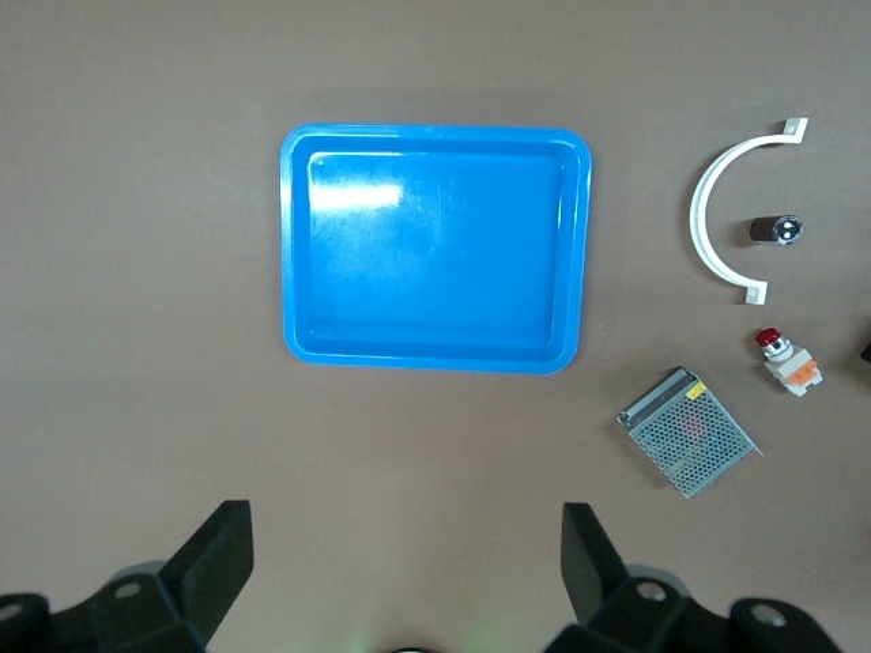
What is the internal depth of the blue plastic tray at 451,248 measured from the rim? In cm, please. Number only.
2.9
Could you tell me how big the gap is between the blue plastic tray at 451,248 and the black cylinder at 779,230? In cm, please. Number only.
18.4
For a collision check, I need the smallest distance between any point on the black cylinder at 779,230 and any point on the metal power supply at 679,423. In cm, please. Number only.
15.9
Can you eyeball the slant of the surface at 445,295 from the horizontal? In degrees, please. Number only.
0
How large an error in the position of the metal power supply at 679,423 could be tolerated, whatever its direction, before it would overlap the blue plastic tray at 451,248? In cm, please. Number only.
9.6
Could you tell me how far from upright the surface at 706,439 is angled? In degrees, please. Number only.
88
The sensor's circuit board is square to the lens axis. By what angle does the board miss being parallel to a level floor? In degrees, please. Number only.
11
